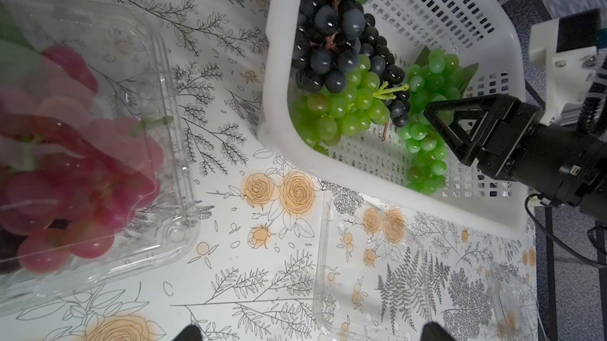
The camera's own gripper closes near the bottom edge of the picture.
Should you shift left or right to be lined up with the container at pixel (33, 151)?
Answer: Relative to my fingers, the container at pixel (33, 151) is on my left.
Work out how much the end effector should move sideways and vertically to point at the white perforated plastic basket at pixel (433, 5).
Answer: The gripper is lined up with the white perforated plastic basket once it moves 148 millimeters right and 113 millimeters up.
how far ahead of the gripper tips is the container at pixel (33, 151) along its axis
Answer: The along-axis distance from the fingertips to the container at pixel (33, 151) works out to 43 millimeters.
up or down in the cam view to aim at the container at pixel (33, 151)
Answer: In the camera picture, the vertical way to aim at the container at pixel (33, 151) is up.
